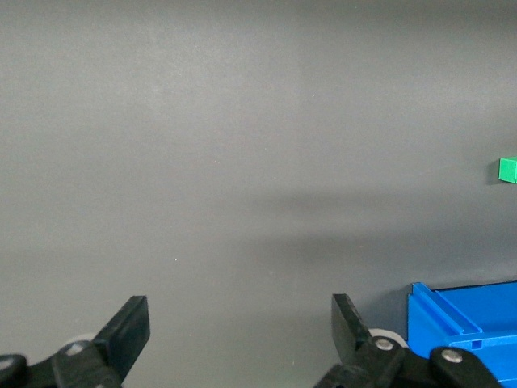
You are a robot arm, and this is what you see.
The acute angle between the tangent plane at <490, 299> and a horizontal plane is 88°.
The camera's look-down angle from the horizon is 78°.
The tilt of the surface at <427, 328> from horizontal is 86°.
